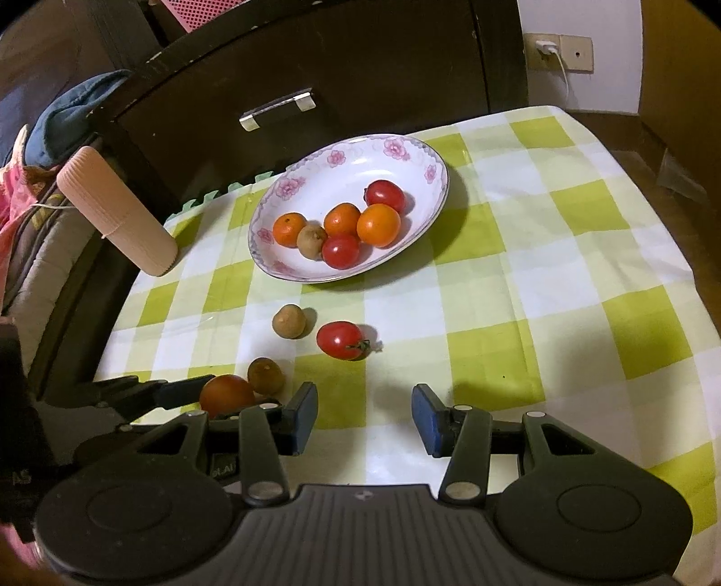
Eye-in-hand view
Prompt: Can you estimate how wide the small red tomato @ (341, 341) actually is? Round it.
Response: 3 centimetres

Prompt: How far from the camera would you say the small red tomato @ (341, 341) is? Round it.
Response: 22 centimetres

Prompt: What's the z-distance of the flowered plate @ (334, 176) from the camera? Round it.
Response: 33 centimetres

